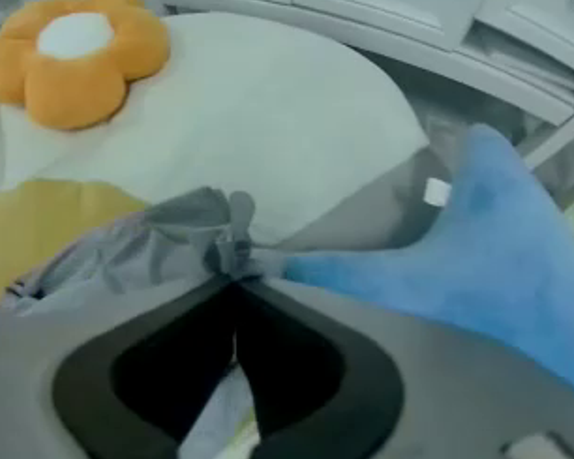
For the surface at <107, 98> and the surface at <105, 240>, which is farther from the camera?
the surface at <107, 98>
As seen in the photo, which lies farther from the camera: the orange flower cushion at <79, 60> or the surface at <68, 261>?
the orange flower cushion at <79, 60>
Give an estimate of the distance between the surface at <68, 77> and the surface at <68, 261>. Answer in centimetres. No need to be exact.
about 24 cm
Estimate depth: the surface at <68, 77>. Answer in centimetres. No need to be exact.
about 26 cm
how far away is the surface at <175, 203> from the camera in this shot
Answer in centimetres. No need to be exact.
about 26 cm
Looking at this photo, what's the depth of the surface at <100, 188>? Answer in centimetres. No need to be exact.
about 26 cm
